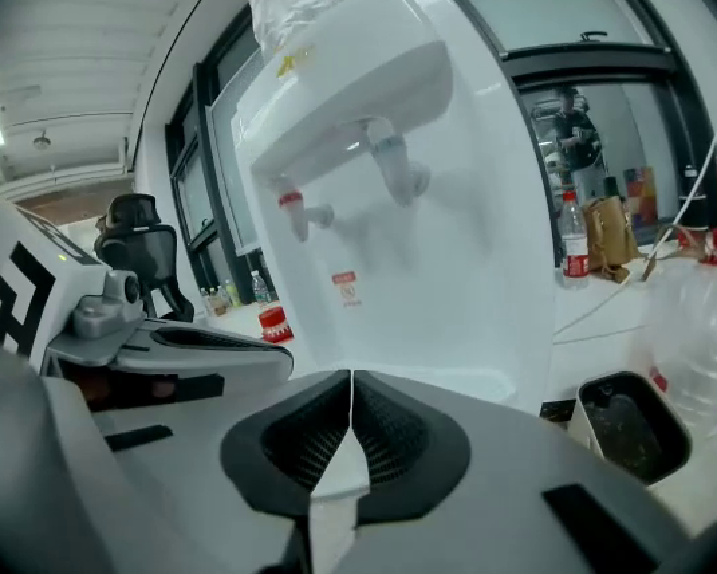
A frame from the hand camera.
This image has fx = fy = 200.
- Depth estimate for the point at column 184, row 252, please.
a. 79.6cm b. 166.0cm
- b.
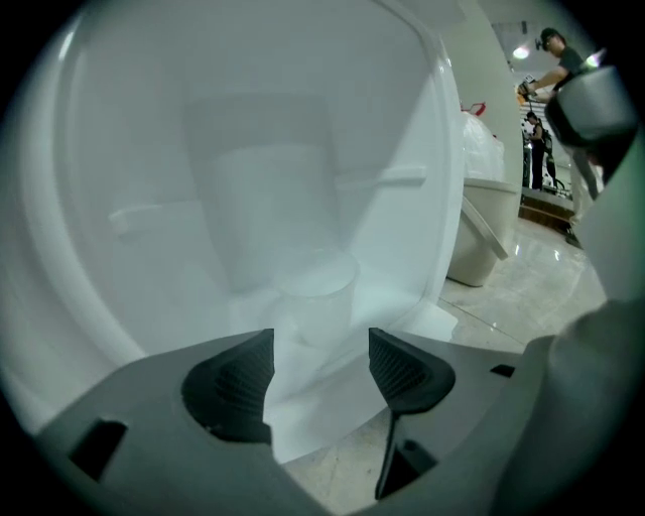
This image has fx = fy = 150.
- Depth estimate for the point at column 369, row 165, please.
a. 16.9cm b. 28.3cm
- a.
